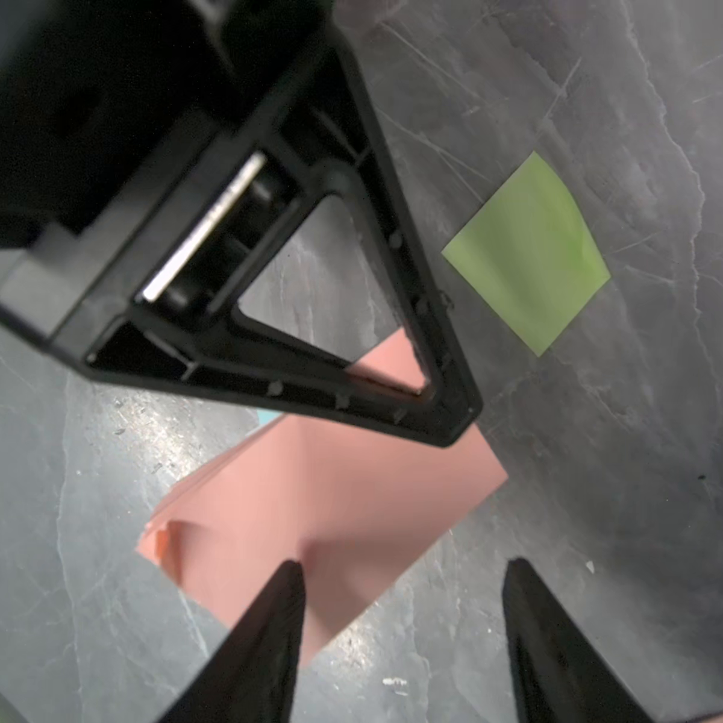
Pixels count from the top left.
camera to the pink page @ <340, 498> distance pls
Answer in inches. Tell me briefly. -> Roughly 3.9in from the viewpoint.
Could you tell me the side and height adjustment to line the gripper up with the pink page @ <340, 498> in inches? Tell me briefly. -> Roughly 0.5in to the left and 0.5in up.
